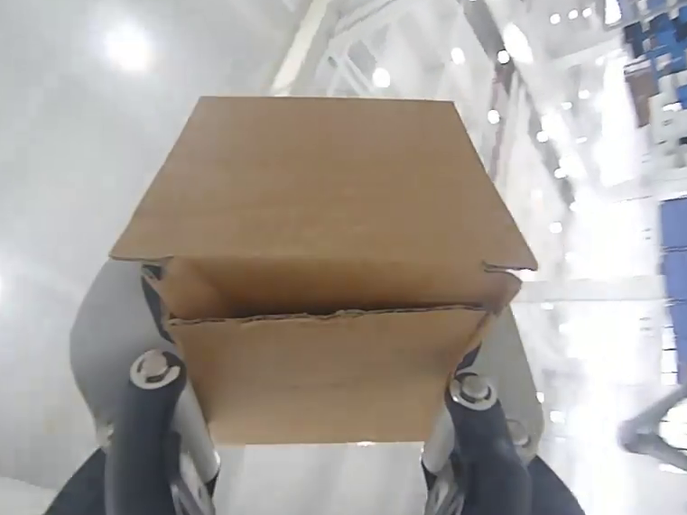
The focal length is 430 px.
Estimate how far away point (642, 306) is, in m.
5.910
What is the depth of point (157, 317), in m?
0.096
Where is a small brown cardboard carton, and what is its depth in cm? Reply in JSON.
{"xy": [334, 250], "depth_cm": 8.5}
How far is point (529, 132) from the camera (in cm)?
740.6
